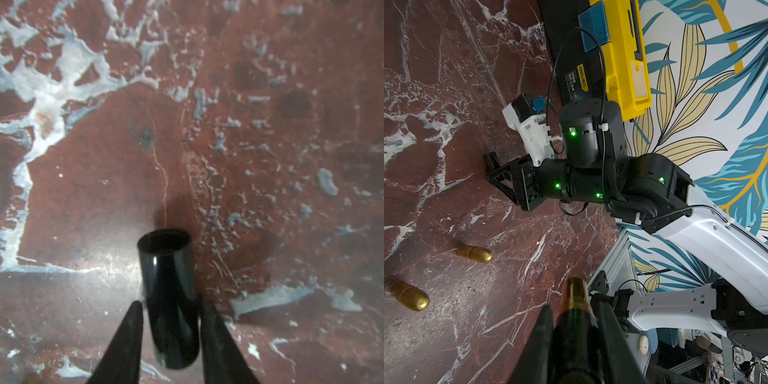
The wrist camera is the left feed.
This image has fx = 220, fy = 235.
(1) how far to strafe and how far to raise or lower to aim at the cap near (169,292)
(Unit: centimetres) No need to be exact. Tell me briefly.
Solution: 0 cm left and 2 cm up in the gripper frame.
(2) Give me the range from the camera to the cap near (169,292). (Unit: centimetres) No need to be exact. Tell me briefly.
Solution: 8 cm from the camera.
